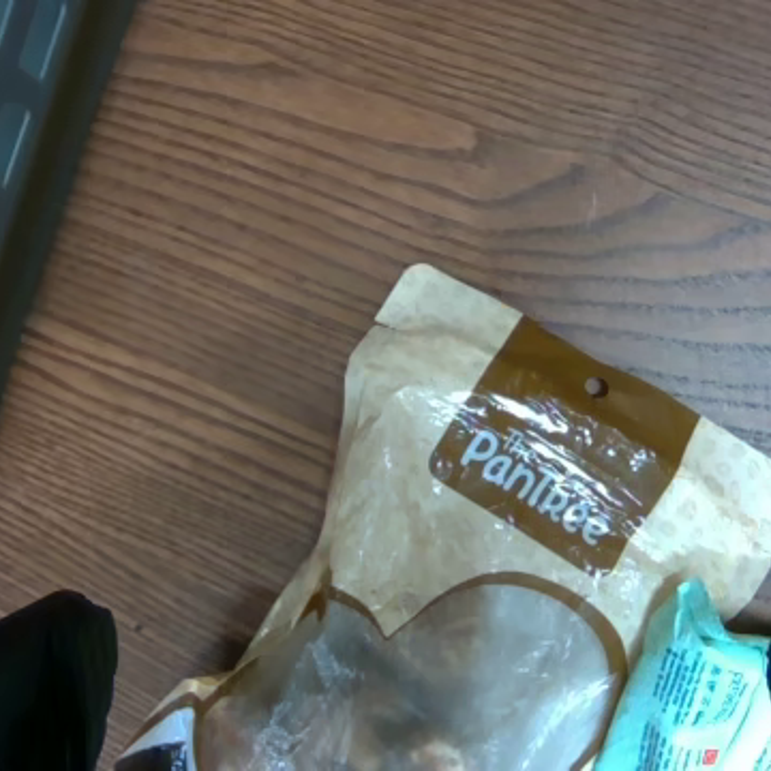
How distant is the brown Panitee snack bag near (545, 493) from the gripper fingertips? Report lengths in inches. 5.3 inches
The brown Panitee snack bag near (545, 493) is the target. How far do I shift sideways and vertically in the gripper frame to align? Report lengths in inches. 1.4 inches right, 2.3 inches down
